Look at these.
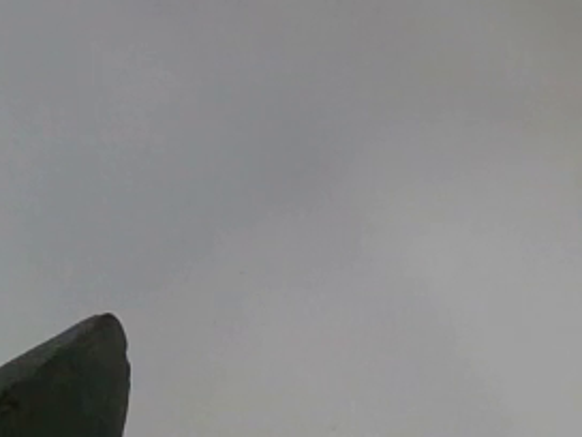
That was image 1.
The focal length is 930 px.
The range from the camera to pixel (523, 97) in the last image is 11 inches.
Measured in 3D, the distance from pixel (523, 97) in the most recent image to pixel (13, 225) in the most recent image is 7 inches.
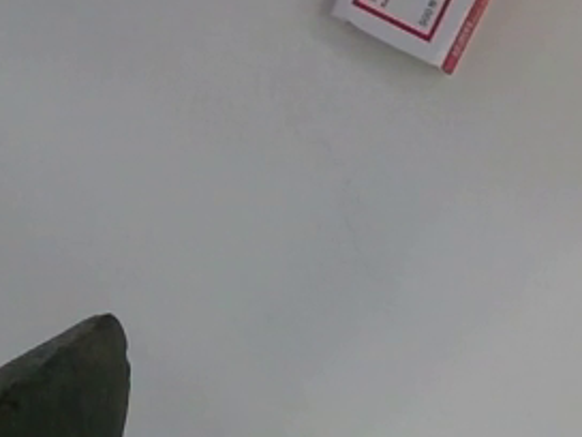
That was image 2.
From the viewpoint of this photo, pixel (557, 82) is 10 inches away.
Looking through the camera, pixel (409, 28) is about 11 inches away.
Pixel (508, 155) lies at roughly 10 inches from the camera.
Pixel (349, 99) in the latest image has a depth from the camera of 11 inches.
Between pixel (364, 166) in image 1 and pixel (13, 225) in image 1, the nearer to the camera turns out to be pixel (364, 166) in image 1.
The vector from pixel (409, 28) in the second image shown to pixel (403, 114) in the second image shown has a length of 1 inch.
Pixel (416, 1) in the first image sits 11 inches from the camera.
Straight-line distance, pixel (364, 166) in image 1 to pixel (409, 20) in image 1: 2 inches.
